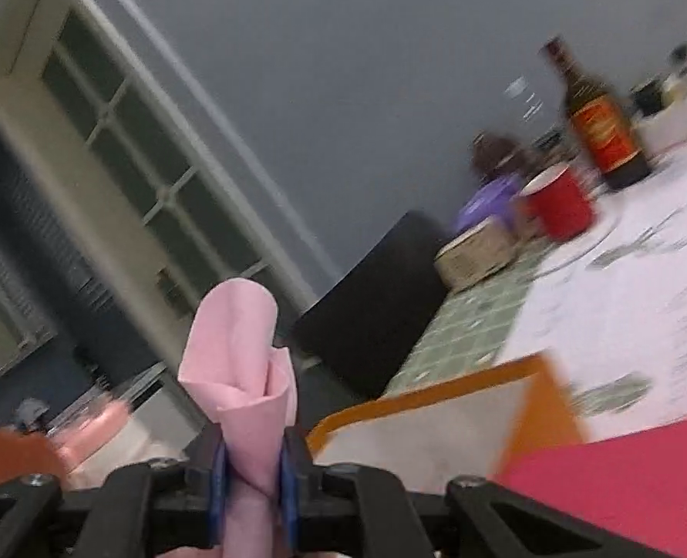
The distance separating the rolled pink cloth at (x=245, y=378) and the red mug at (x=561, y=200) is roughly 73.7 cm.
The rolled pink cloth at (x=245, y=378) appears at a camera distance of 13.3 cm.
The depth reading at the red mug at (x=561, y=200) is 77.6 cm.
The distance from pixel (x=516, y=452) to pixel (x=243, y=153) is 120.7 cm.
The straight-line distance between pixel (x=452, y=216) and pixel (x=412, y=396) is 81.4 cm.
